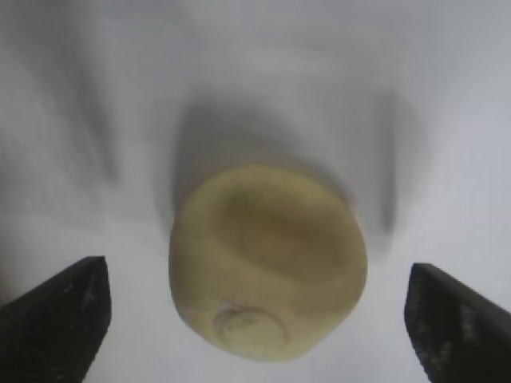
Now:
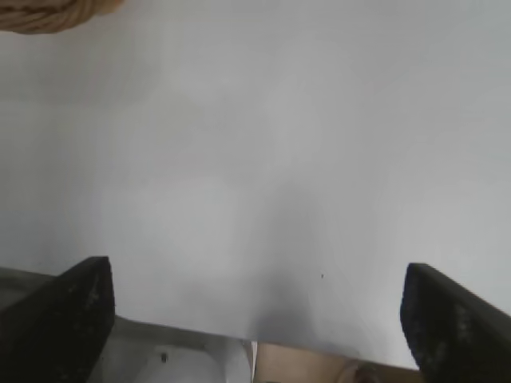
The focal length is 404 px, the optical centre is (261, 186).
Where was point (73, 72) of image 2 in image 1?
out of view
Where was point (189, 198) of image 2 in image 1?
out of view
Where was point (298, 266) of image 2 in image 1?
out of view
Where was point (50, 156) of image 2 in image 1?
out of view
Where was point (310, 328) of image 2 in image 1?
out of view
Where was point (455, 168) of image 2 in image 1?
out of view
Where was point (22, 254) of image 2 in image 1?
out of view
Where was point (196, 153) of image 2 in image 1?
out of view
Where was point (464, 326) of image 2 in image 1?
on the gripper
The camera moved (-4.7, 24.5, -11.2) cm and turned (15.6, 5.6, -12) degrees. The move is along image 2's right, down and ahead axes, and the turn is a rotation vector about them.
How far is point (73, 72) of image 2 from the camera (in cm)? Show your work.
In image 1: out of view, so can't triangulate
Depth: about 28.1 cm
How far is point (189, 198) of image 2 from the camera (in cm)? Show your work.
In image 1: out of view, so can't triangulate
Depth: about 29.2 cm
